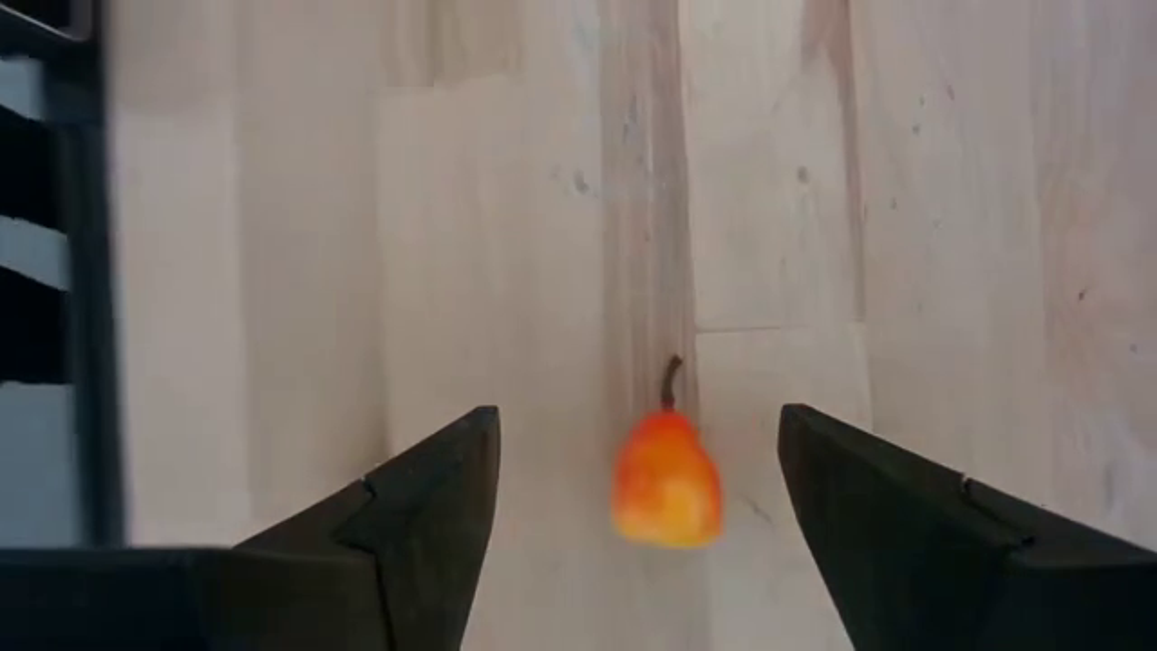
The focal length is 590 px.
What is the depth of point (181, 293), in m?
0.187
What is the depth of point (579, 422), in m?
0.171
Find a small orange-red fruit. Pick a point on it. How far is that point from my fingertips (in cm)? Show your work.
Where the fingertips would meet: pixel (637, 430), depth ≈ 10.9 cm
Small orange-red fruit: pixel (664, 478), depth ≈ 14.1 cm
Forward = object depth − fingertip depth = 14.1 − 10.9 = 3.2 cm
Right of the fingertips ≈ 1.0 cm
Down from the fingertips ≈ 1.7 cm
Straight-line distance = √(forward² + right² + down²) = √(3.2² + 1.0² + 1.7²) = 3.8 cm
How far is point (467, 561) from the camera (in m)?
0.087
